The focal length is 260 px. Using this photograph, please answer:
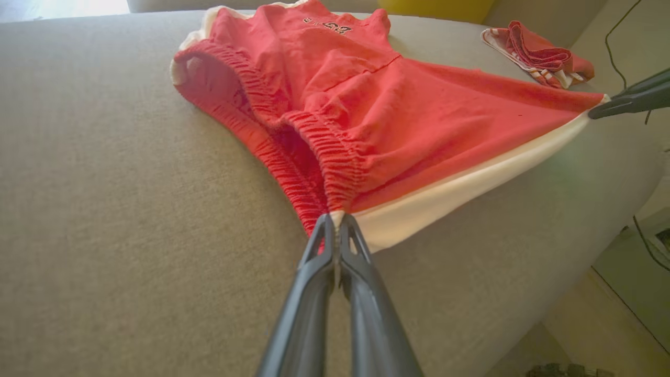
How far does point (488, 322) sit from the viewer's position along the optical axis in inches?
7.03

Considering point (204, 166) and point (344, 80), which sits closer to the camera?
point (204, 166)

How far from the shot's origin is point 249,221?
155 mm

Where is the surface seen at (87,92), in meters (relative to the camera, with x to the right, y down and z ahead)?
(-0.189, -0.082, 0.185)

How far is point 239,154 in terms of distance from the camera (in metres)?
0.179

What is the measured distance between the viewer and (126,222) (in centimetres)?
13.8

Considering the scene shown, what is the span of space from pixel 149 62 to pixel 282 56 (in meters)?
0.121

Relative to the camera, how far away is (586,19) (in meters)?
0.720

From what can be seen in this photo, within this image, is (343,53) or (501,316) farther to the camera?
(343,53)

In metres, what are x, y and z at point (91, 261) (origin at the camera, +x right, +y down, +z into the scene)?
(-0.123, 0.031, 0.124)

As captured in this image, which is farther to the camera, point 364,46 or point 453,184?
point 364,46

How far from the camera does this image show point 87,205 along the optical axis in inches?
5.42

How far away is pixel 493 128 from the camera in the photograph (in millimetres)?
217

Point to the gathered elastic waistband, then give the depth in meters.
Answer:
[335,157], 0.121 meters

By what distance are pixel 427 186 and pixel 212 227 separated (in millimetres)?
131

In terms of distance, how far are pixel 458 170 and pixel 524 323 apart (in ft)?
0.440

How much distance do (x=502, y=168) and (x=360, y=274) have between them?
15.3cm

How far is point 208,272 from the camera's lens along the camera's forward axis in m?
0.136
